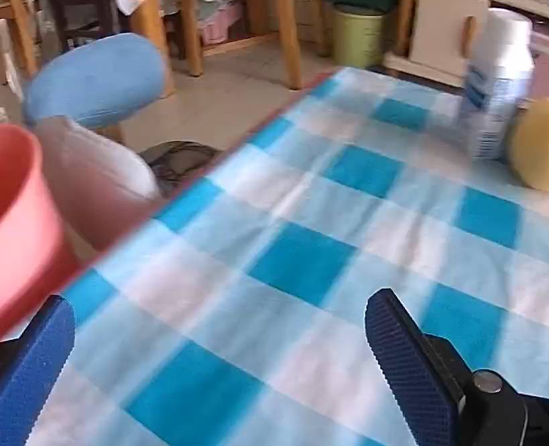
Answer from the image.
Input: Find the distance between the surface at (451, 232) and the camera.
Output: 0.288 meters
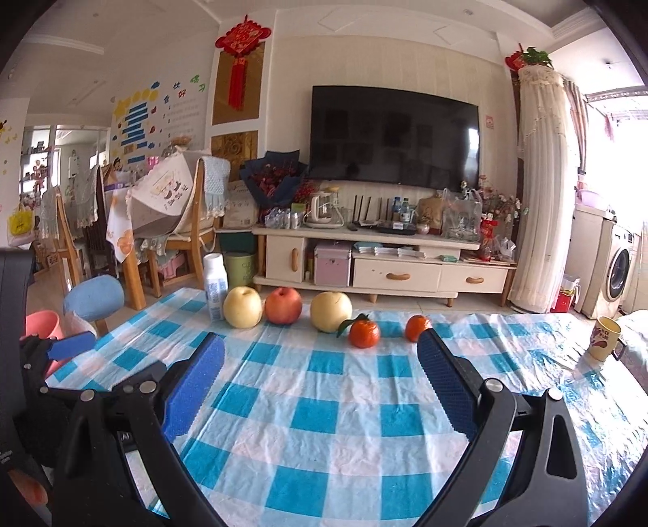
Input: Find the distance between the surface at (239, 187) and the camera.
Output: 1.659 meters
